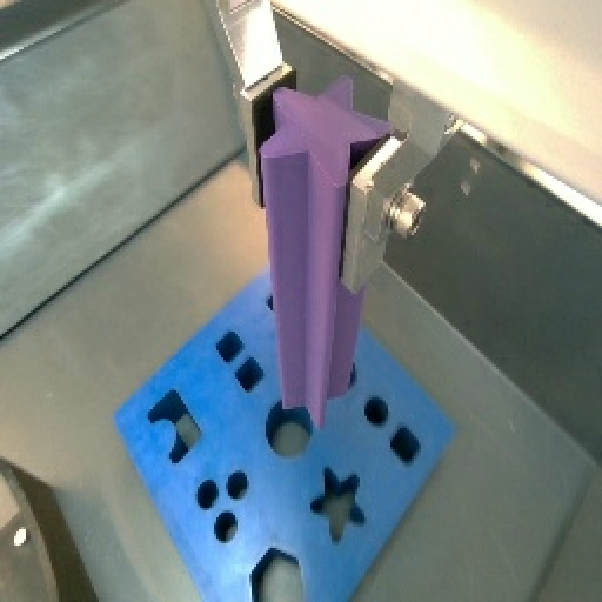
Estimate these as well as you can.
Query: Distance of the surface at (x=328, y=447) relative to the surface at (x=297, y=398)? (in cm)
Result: 14.4
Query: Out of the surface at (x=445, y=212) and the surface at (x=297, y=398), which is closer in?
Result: surface at (x=297, y=398)
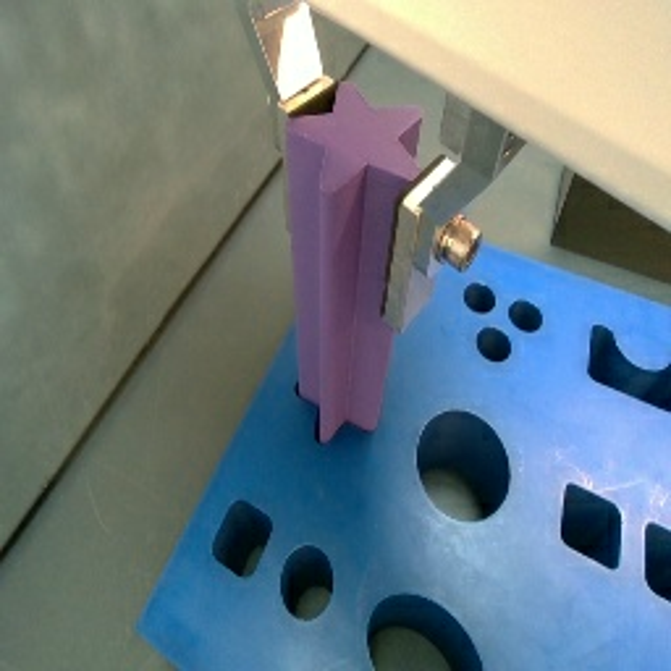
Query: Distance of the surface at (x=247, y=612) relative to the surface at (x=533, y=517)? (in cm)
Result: 13.0
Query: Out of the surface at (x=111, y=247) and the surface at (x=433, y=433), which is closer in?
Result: surface at (x=433, y=433)
